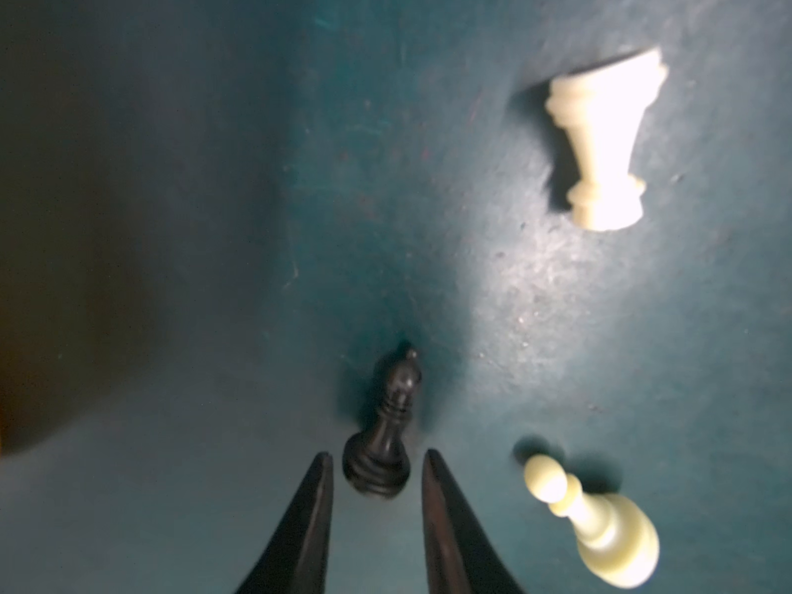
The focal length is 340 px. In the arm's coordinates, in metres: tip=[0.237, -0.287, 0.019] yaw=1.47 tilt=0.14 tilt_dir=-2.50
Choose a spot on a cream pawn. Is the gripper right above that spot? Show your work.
Cream pawn: pixel (591, 525)
Where the gripper would land: (377, 476)
Gap right in the image: about 0.059 m
Gap up in the image: about -0.009 m
Image right, in the arm's axes = (cos(yaw), sin(yaw)) = (cos(1.47), sin(1.47)) = (0.101, 0.995)
Image up, in the arm's axes = (-sin(yaw), cos(yaw)) = (-0.995, 0.101)
Move = gap right * image right + gap up * image up = 0.059 * (0.101, 0.995) + (-0.009) * (-0.995, 0.101) = (0.015, 0.058) m
Target = tip + move = (0.237, -0.287) + (0.015, 0.058) = (0.252, -0.229) m
Length of the move = sqrt(0.015^2 + 0.058^2) = 0.060 m
Lined up (within 0.02 m)? 0.060 >= 0.02, so no
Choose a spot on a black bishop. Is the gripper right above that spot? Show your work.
Black bishop: pixel (395, 395)
Where the gripper would land: (377, 476)
Gap right in the image: about 0.005 m
Gap up in the image: about 0.024 m
Image right, in the arm's axes = (cos(yaw), sin(yaw)) = (cos(1.47), sin(1.47)) = (0.101, 0.995)
Image up, in the arm's axes = (-sin(yaw), cos(yaw)) = (-0.995, 0.101)
Move = gap right * image right + gap up * image up = 0.005 * (0.101, 0.995) + 0.024 * (-0.995, 0.101) = (-0.023, 0.007) m
Target = tip + move = (0.237, -0.287) + (-0.023, 0.007) = (0.214, -0.280) m
Length of the move = sqrt((-0.023)^2 + 0.007^2) = 0.024 m
Lined up (within 0.02 m)? 0.024 >= 0.02, so no
